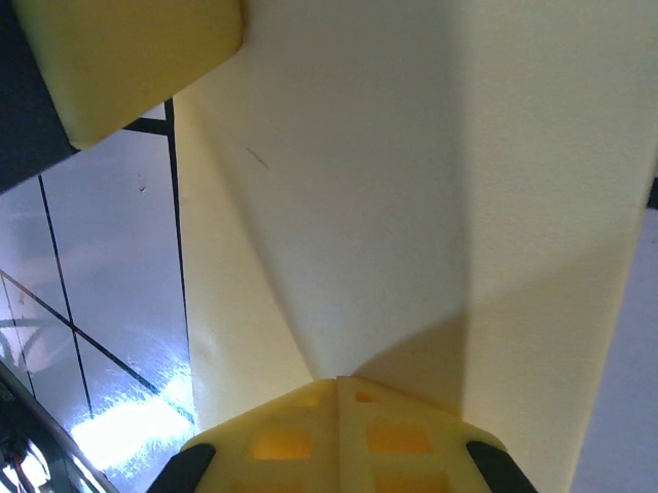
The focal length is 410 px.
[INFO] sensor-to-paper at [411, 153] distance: 6.8 centimeters
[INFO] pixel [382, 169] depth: 7.2 centimeters
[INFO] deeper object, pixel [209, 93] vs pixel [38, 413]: pixel [38, 413]
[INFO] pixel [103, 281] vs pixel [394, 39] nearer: pixel [394, 39]
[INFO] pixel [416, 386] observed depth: 8.0 centimeters
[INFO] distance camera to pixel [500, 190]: 6.1 centimeters
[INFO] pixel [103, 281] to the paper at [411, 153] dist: 14.1 centimeters
